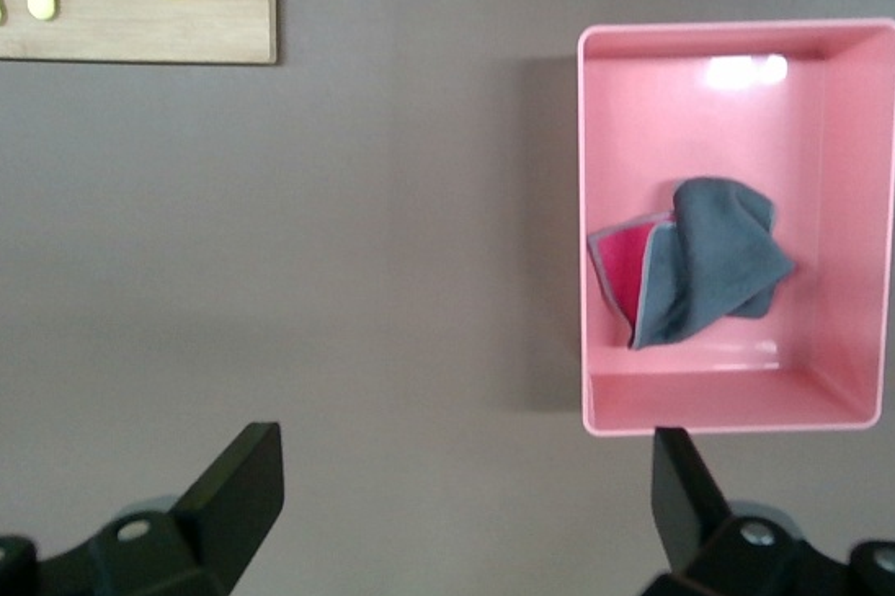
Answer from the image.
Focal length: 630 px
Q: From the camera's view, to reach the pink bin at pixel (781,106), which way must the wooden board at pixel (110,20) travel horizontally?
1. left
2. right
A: 2
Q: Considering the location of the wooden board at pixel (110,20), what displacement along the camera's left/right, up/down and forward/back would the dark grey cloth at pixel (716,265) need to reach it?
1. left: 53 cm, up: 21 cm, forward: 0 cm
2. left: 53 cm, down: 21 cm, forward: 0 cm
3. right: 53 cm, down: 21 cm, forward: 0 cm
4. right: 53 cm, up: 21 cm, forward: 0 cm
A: 1
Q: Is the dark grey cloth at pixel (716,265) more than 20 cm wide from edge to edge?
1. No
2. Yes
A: 1
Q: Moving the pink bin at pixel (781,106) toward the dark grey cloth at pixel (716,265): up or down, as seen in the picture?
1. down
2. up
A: 1
